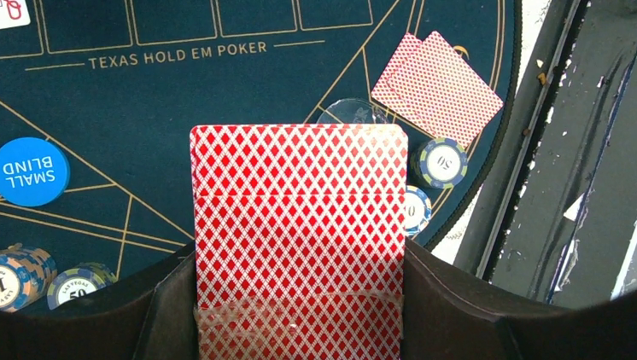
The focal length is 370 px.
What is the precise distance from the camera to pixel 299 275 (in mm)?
108

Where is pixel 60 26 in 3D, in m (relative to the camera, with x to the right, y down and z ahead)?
(-0.190, -0.113, 0.266)

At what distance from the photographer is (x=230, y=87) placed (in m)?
0.286

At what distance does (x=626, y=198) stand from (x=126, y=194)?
43.8cm

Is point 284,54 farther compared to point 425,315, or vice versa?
point 284,54

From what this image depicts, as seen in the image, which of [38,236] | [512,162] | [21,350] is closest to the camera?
[21,350]

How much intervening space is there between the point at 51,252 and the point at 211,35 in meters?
0.203

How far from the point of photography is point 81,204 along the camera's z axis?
0.268 m

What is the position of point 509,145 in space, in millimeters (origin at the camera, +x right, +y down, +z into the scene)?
(173, -31, 335)

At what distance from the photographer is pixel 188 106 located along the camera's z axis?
28.0cm

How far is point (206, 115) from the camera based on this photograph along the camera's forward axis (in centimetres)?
28.3

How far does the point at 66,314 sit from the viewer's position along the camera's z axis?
0.059 m

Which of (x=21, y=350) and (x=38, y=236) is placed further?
(x=38, y=236)

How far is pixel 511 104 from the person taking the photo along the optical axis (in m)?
0.322

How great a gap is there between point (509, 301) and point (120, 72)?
293mm

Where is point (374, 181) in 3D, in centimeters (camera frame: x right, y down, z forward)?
(1.7, 0.0, 11.1)

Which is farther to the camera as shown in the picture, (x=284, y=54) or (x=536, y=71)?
(x=536, y=71)

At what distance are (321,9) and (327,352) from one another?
10.48 inches

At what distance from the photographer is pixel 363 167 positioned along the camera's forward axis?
0.361 ft

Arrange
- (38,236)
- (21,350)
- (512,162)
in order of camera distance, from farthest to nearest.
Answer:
(512,162) > (38,236) > (21,350)

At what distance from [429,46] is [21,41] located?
1.025 feet

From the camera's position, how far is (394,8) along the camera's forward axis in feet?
1.005

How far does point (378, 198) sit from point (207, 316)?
61 mm
